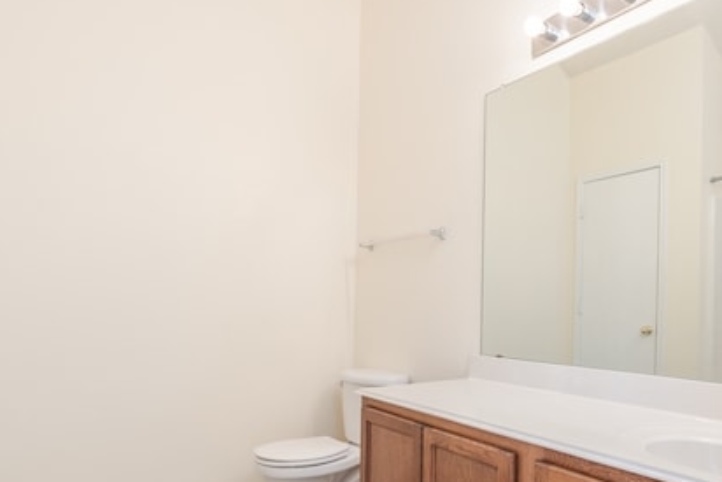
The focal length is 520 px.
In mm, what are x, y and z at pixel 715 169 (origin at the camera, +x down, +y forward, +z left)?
(-197, 1349, -975)

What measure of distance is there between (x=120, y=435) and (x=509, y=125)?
2.13 meters

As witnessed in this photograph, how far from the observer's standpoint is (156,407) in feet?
7.98

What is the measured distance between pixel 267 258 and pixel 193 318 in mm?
469

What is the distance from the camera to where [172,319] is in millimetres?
2499

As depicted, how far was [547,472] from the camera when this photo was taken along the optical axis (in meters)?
1.09

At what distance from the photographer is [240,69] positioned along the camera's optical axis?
110 inches

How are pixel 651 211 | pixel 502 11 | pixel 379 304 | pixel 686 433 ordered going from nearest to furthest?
pixel 686 433 < pixel 651 211 < pixel 502 11 < pixel 379 304

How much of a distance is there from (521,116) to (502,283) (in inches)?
25.2

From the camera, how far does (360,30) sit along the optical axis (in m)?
3.16

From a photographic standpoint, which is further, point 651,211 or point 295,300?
point 295,300

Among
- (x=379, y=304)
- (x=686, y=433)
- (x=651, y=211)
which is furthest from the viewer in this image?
(x=379, y=304)

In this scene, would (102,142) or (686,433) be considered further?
(102,142)

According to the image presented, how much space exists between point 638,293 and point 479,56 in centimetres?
121

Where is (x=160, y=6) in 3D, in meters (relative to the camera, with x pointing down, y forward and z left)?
(-1.06, 2.61, 0.90)

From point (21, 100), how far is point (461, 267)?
190 centimetres

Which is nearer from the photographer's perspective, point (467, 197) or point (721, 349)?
point (721, 349)

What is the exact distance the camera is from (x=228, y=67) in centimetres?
275

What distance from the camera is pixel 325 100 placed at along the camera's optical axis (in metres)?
3.02

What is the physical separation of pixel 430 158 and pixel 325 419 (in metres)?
1.53

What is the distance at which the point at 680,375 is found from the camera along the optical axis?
4.40 ft

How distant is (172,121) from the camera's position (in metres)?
2.59

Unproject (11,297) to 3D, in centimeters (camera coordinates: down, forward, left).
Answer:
(24, 220, 137)
